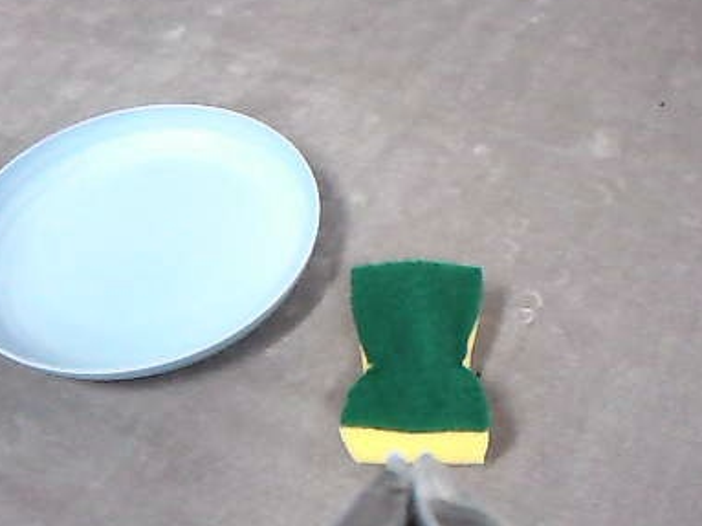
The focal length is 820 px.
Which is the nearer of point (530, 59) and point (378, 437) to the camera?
point (378, 437)

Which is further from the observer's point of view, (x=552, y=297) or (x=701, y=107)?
(x=701, y=107)

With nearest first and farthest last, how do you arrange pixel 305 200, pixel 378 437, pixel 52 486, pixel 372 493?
pixel 372 493 < pixel 378 437 < pixel 52 486 < pixel 305 200

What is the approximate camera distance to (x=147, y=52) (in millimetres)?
609

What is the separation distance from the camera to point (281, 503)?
377 mm

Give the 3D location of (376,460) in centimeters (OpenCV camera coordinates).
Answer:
(1.2, 9.3, 38.0)

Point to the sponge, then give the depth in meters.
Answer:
[420,360], 0.380 meters

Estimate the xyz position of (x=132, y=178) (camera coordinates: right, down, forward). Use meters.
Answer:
(-0.131, -0.050, 0.517)

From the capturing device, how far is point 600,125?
519mm

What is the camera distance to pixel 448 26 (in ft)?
1.97

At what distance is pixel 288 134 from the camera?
541mm

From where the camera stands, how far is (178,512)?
0.38 meters

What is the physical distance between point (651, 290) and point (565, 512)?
139 millimetres

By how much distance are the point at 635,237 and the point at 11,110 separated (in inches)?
16.23

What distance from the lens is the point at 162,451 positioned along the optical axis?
0.40 m

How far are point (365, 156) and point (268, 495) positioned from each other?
9.03 inches

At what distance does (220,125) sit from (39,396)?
195mm

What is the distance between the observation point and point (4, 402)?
428 millimetres

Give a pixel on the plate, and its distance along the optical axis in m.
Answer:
[134, 239], 0.486 m
